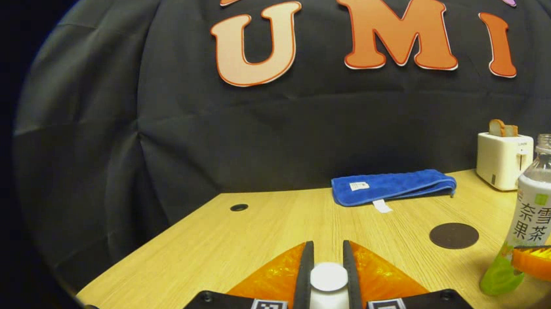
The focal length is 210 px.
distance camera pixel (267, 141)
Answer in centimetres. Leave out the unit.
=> 65.2
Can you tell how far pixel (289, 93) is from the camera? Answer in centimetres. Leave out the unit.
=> 59.2
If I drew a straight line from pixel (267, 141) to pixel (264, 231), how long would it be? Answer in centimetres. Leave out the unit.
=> 32.2
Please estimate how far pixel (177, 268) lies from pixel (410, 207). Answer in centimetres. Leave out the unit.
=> 51.3
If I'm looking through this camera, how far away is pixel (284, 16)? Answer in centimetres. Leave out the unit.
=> 52.6
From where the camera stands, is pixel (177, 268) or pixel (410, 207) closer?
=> pixel (177, 268)
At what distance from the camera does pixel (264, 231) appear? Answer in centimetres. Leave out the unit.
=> 42.9
